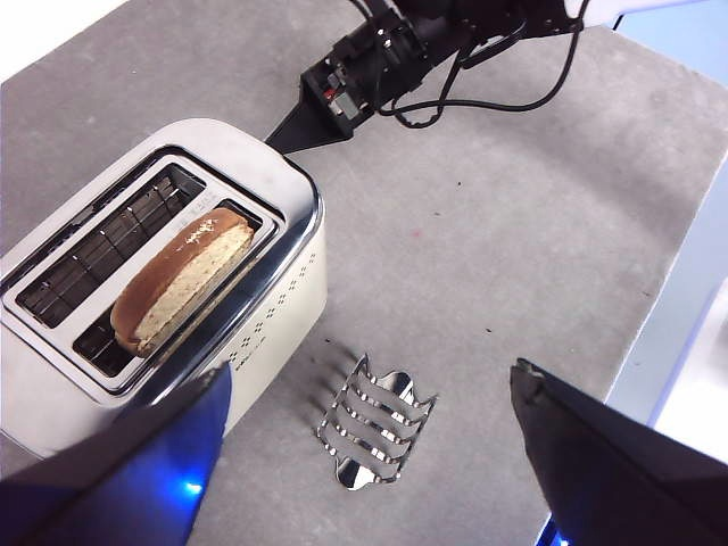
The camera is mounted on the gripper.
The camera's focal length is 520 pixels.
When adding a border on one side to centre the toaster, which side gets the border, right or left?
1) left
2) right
1)
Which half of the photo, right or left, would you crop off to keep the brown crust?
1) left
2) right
2)
